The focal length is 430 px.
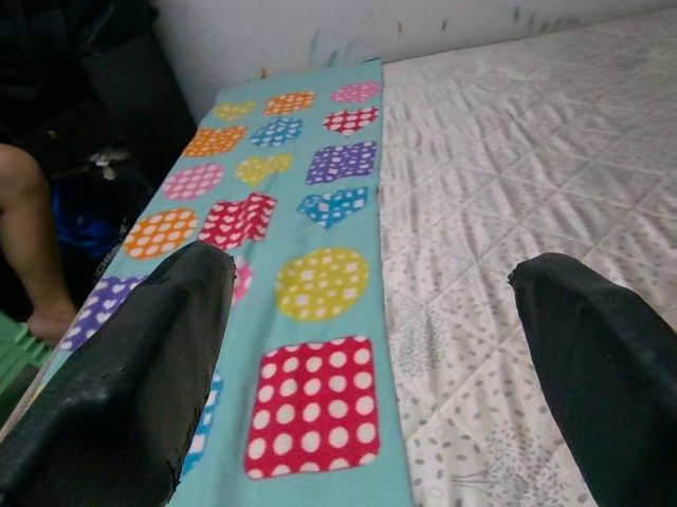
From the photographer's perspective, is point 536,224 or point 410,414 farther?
point 536,224

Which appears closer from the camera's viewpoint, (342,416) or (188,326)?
(188,326)

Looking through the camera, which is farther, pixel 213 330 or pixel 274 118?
pixel 274 118

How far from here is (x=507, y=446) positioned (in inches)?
15.18

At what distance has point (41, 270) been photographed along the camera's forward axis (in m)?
0.990

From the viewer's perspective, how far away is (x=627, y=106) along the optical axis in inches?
30.52

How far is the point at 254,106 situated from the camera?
111.1 centimetres

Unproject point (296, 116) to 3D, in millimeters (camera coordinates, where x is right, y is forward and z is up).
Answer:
(-99, 1019, 319)

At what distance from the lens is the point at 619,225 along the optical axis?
0.556m

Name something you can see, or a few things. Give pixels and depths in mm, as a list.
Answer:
- blanket [295,243]: 661 mm

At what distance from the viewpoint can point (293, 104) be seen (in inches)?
42.48

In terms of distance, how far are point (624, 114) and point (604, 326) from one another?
2.861 ft

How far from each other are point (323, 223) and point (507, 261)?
28.5 cm

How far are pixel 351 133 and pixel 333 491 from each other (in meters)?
0.706

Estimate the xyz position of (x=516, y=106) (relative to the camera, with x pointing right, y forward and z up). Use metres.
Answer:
(0.365, 0.862, 0.293)

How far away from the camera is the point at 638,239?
531mm

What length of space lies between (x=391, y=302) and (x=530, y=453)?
224 millimetres

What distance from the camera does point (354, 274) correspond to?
585 mm
